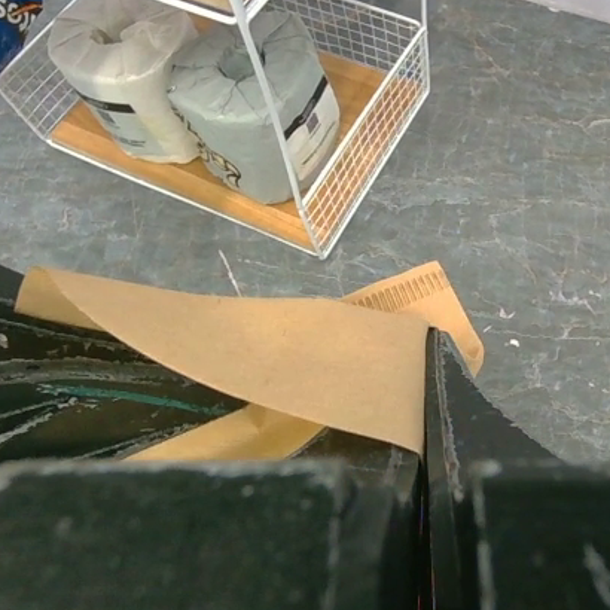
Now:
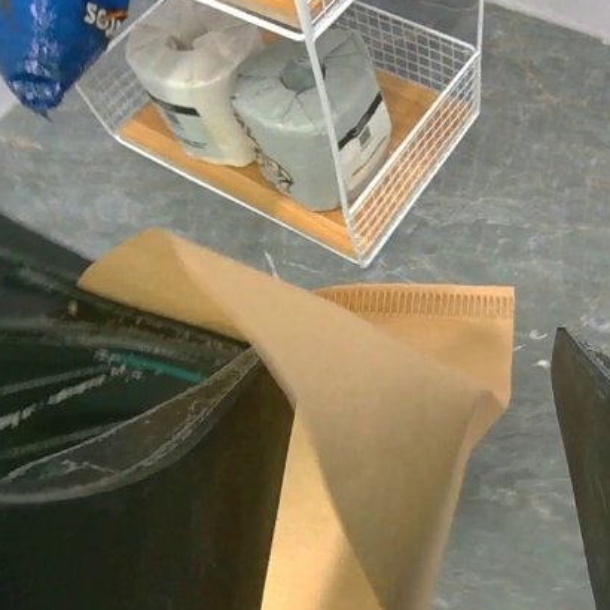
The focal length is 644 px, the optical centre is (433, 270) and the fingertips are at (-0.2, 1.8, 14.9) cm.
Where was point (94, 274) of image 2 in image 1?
[26, 296]
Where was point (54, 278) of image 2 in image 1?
out of view
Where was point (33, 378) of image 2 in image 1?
out of view
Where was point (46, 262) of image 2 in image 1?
out of view
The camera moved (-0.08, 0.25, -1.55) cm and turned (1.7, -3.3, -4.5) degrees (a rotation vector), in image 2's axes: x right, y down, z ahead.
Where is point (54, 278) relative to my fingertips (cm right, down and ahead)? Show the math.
Same point in image 1: out of view, so can't triangulate
Estimated depth ≈ 13.1 cm
Right of the camera = (x - centre x) · depth / focal length = (54 - 433) · 13.1 / 644 = -7.7 cm
Down from the camera = (y - centre y) · depth / focal length = (278 - 270) · 13.1 / 644 = 0.2 cm
From the fingertips = (right, down, depth) - fingertips = (-7.7, 0.2, 13.1) - (-0.2, 1.8, 14.9) = (-7.5, -1.6, -1.8) cm
Between the fingers? no
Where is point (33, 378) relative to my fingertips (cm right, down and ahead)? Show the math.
Same point in image 1: out of view, so can't triangulate
Estimated depth ≈ 13.1 cm
Right of the camera = (x - centre x) · depth / focal length = (33 - 433) · 13.1 / 644 = -8.1 cm
Down from the camera = (y - centre y) · depth / focal length = (378 - 270) · 13.1 / 644 = 2.2 cm
From the fingertips = (right, down, depth) - fingertips = (-8.1, 2.2, 13.1) - (-0.2, 1.8, 14.9) = (-7.9, 0.4, -1.8) cm
Between the fingers? no
